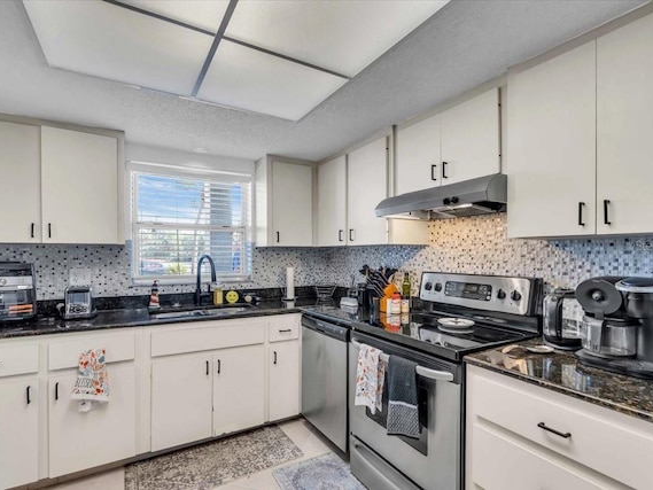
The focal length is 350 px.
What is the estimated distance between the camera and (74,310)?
230 centimetres

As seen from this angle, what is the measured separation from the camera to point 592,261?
5.57 feet

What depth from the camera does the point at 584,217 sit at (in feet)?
4.74

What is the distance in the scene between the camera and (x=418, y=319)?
218cm

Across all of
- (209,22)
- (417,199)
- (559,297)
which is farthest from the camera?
(417,199)

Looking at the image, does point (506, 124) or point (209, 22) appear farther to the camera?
point (506, 124)

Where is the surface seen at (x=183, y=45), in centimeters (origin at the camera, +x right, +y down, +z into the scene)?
(-59, -81, 142)

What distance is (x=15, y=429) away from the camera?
191cm

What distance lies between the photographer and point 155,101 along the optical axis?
6.67 ft

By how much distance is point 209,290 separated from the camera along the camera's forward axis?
3088 millimetres

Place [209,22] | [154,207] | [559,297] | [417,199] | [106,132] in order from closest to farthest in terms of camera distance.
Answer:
[209,22] < [559,297] < [417,199] < [106,132] < [154,207]

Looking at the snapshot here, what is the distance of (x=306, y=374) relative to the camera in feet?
8.75

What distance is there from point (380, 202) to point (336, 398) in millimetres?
1353

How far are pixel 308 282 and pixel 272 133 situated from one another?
5.28 feet

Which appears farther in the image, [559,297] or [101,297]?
[101,297]

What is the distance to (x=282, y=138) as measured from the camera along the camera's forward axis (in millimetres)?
2677

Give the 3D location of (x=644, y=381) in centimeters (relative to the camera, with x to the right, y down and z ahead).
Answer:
(107, 46, 118)

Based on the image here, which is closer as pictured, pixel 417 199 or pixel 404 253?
pixel 417 199

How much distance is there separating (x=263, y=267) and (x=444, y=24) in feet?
8.37

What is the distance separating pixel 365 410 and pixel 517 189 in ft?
4.74

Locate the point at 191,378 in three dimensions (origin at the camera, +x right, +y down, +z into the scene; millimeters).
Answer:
(-917, 900, 2362)

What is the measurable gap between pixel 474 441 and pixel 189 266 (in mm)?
2566

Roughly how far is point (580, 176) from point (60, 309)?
3.14 m
